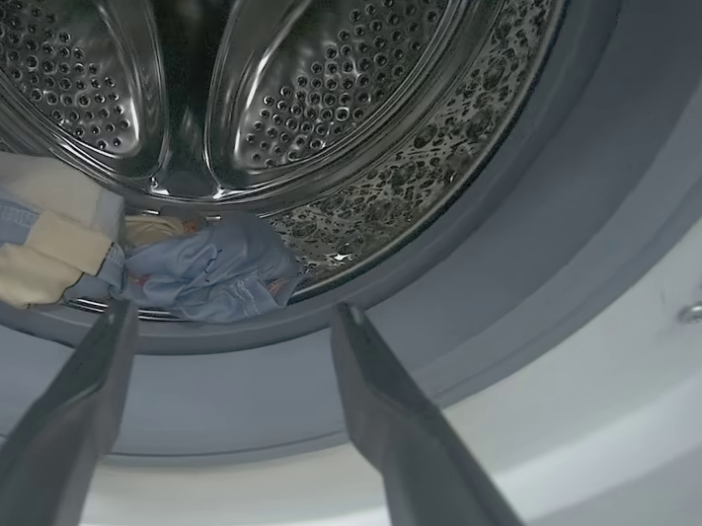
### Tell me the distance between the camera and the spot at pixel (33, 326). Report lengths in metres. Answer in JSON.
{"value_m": 0.227}

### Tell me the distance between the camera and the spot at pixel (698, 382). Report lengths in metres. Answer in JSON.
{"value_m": 0.178}

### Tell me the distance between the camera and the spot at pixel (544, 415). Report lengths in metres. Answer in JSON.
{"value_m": 0.189}

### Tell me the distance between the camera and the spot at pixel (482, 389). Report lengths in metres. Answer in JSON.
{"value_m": 0.173}

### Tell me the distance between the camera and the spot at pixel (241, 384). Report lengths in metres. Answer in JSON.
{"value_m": 0.222}

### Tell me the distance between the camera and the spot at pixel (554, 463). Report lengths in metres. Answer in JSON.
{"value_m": 0.202}

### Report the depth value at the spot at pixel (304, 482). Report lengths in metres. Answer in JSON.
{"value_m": 0.217}

